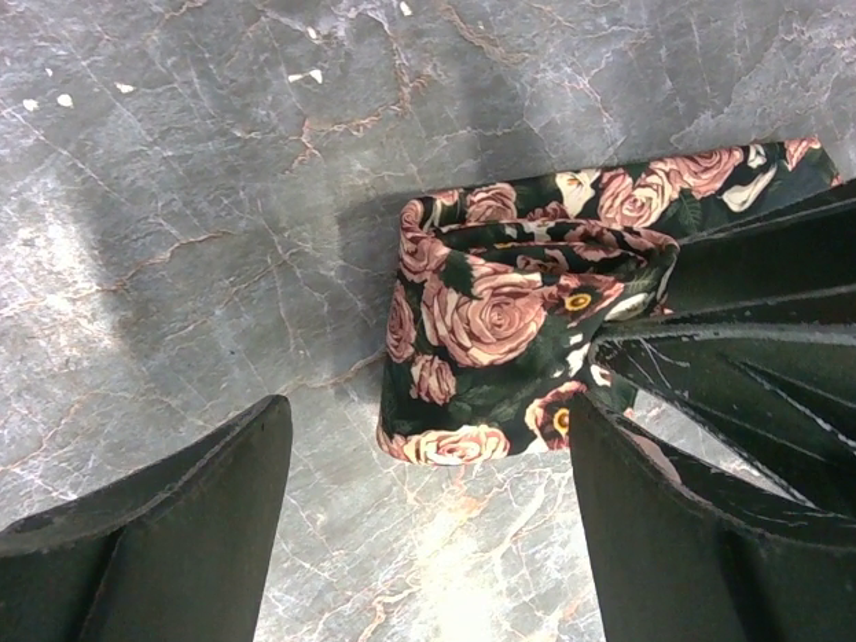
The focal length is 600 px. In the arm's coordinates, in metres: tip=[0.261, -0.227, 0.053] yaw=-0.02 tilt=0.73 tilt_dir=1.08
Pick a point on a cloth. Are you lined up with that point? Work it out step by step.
Cloth: pixel (536, 260)
Going straight down, the gripper lands at: (406, 387)
Offset right in the picture: about 0.036 m
Offset up in the picture: about 0.034 m
Picture right, in the arm's axes = (cos(yaw), sin(yaw)) = (cos(-0.02), sin(-0.02)) = (1.000, -0.020)
Picture up, in the arm's axes = (-sin(yaw), cos(yaw)) = (0.020, 1.000)
Move = offset right * picture right + offset up * picture up = 0.036 * (1.000, -0.020) + 0.034 * (0.020, 1.000) = (0.037, 0.033) m
Goal = tip + move = (0.261, -0.227) + (0.037, 0.033) = (0.298, -0.194) m
Distance to move = sqrt(0.037^2 + 0.033^2) = 0.050 m
Lined up (within 0.02 m)? 0.050 >= 0.02, so no
